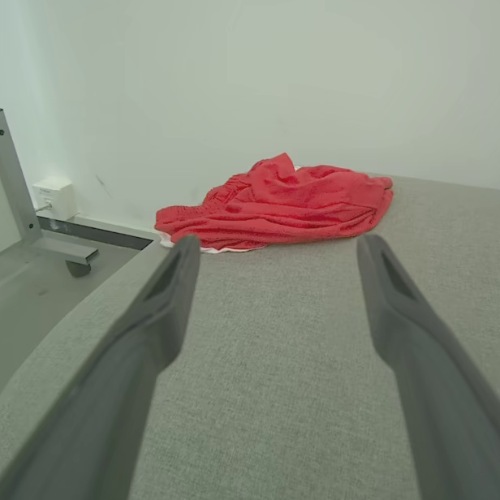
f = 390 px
How long would the red garment at 278,204 be if I held it up to a ruler? Roughly is fine. Tell me briefly.
=> Around 251 mm long.
As seen in the photo, which lies farther from the camera: the small white box at 54,190 or the red garment at 278,204? Tell me briefly.
=> The small white box, I'd say.
Length of the straight line joining the red garment at 278,204 and the small white box at 54,190? Roughly is fine. Tell me briefly.
=> 791 mm or so.
